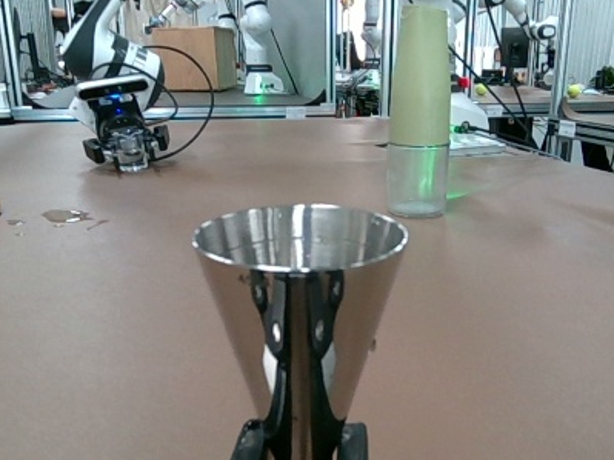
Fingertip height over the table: 2.7in.
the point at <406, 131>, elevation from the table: 3.8in.
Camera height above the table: 6.8in.
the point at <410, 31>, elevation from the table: 8.1in.
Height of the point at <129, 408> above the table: 0.0in.
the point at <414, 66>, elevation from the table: 6.6in.
